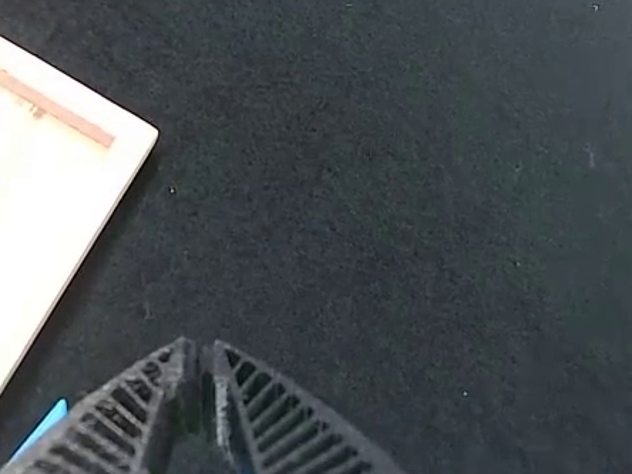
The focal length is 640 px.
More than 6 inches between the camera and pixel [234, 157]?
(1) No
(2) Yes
(2) Yes
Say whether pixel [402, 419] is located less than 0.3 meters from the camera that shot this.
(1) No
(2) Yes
(2) Yes
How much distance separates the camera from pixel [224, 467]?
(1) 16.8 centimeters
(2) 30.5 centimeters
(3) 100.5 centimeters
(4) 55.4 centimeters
(1) 16.8 centimeters
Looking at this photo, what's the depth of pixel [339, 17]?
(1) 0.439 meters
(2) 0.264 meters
(2) 0.264 meters
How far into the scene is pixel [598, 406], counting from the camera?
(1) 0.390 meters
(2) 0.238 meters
(2) 0.238 meters
